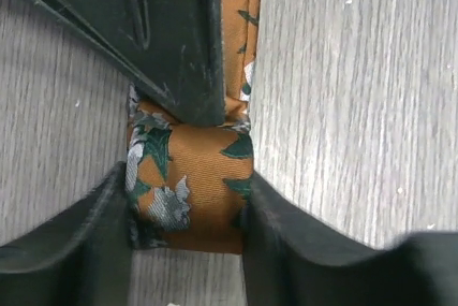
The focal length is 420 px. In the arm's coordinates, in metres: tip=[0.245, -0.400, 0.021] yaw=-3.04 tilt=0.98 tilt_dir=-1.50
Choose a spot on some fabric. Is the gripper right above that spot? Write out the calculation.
Fabric: at (189, 173)
Spot straight below the gripper: (186, 176)
Offset right in the picture ≈ 0.000 m
Offset up in the picture ≈ 0.001 m
Picture right, in the arm's axes = (cos(yaw), sin(yaw)) = (cos(-3.04), sin(-3.04)) = (-0.995, -0.101)
Picture up, in the arm's axes = (-sin(yaw), cos(yaw)) = (0.101, -0.995)
Move = offset right × picture right + offset up × picture up = 0.000 × (-0.995, -0.101) + 0.001 × (0.101, -0.995) = (0.000, -0.001) m
Target = tip + move = (0.245, -0.400) + (0.000, -0.001) = (0.245, -0.401) m
Distance to move = √(0.000² + (-0.001)²) = 0.001 m
Lined up (within 0.02 m)? 0.001 < 0.02, so yes
